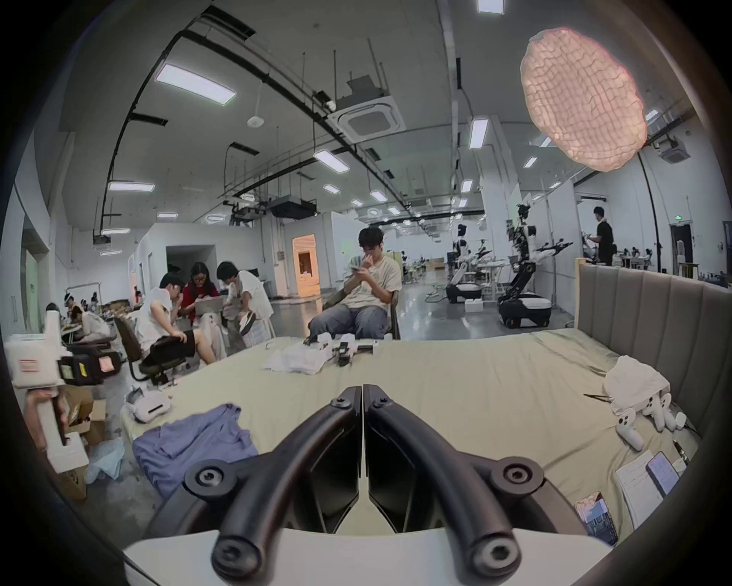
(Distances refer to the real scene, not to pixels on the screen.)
Query: How far would I have to move to get from pixel (426, 321) to pixel (494, 225) in a straight line? Tell me briefly.
Result: Around 3.82 m.
Query: Which is more close to camera, pixel (426, 321) or pixel (210, 313)? Tell me briefly.
Result: The nearer one is pixel (210, 313).
Query: Which has the larger depth value, pixel (444, 339) or pixel (195, 268)? Tell me briefly.
Result: That's pixel (444, 339).
Query: If I'm looking through this camera, how far away is pixel (494, 225)? Tell me briefly.
Result: It's 5.02 m away.
Query: What's the range from the camera to pixel (479, 352)? Tell me briefly.
Result: About 0.87 m.
Query: How much distance separates the camera from pixel (272, 229)? Tell me briefly.
Result: It's about 7.45 m away.
